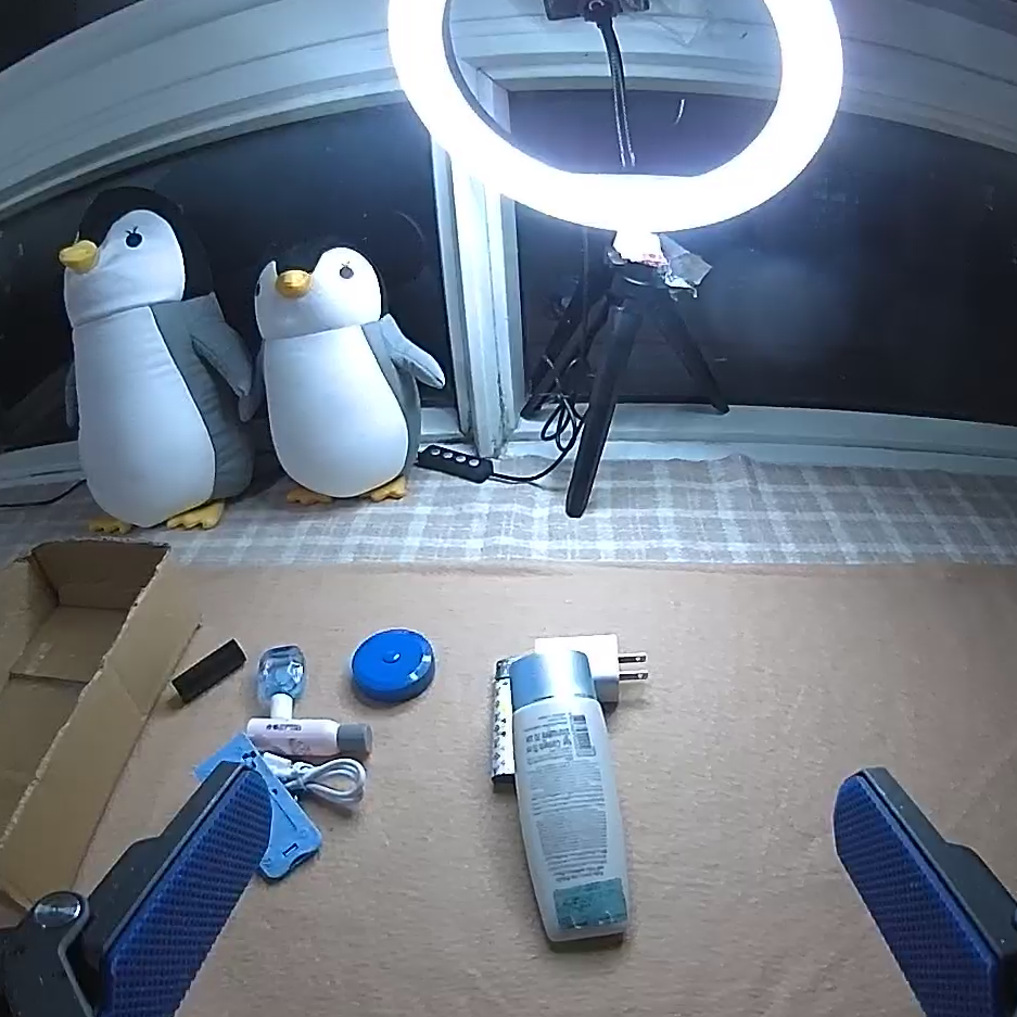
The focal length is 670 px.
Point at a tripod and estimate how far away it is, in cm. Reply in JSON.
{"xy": [621, 294], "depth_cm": 45.1}
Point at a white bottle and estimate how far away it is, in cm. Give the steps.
Location: (567, 795)
Edge pixels: (518, 801), (615, 787)
Size in the image = sqrt((615 - 518)^2 + (801 - 787)^2) = 98 px
Actual size ≈ 4.5 cm
Distance from the camera = focal length * actual size / size in the image = 670 * 4.5 / 98 = 30.8 cm
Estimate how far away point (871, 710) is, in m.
0.360
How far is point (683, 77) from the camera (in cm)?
37.4
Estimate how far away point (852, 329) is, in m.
0.545
